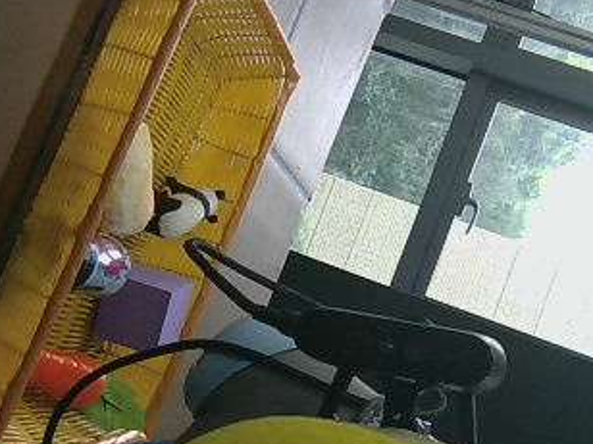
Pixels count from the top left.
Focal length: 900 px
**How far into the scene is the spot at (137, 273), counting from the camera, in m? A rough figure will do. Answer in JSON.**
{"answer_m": 0.81}

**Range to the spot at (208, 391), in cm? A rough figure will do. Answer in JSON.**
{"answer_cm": 54}

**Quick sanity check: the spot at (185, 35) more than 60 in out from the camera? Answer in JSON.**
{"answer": false}

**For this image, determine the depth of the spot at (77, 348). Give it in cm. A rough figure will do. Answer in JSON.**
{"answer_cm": 80}

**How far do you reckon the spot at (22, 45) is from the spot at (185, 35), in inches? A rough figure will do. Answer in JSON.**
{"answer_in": 8}

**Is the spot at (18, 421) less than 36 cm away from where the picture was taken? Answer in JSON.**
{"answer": false}

